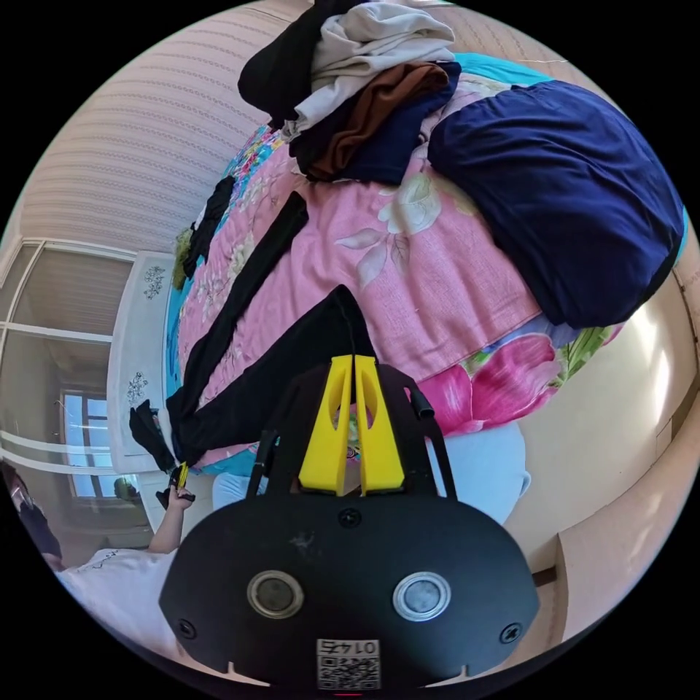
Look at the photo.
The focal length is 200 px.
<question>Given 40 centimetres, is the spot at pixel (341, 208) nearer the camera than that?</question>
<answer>yep</answer>
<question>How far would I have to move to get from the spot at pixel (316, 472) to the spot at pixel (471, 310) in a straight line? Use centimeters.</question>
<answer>approximately 17.7 centimetres</answer>
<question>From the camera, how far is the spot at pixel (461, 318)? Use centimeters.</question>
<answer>approximately 16.9 centimetres</answer>
